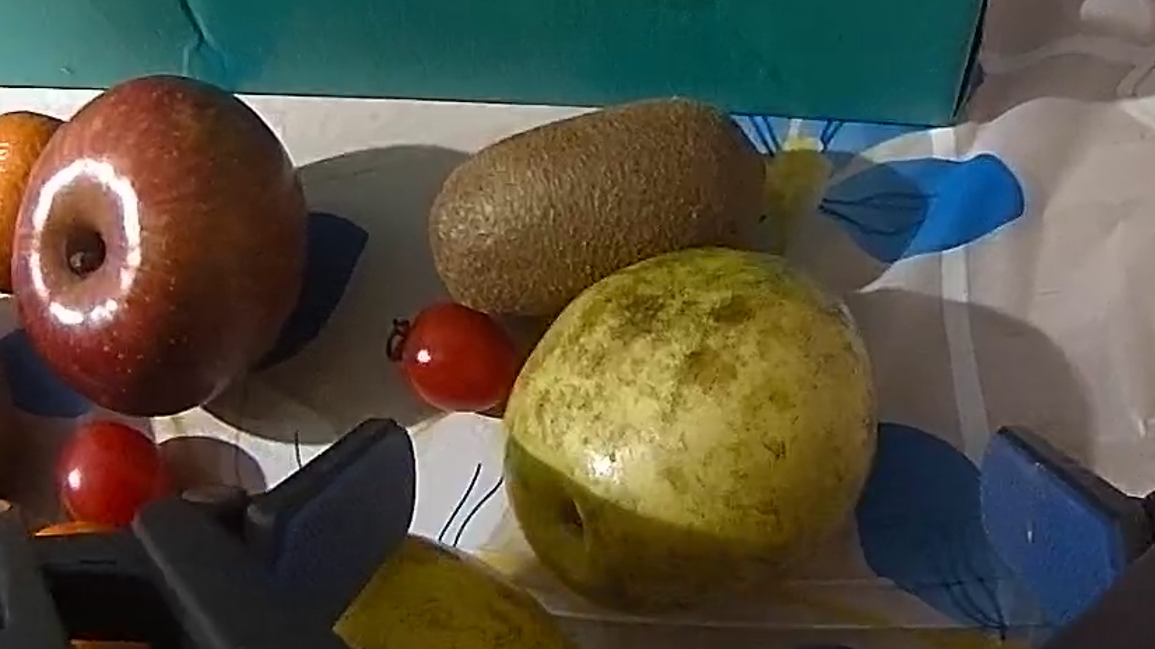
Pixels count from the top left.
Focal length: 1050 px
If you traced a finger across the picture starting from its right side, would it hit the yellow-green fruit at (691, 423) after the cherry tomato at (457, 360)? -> no
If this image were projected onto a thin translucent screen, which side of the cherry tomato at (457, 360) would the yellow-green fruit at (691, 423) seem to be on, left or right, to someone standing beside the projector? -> right
